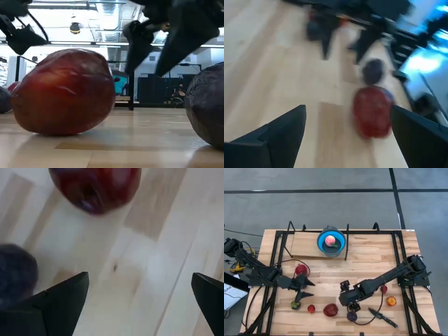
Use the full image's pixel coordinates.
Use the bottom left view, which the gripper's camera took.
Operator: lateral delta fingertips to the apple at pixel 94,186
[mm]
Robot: Left 36 mm.
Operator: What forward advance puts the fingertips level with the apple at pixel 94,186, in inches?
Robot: 1.2 in.
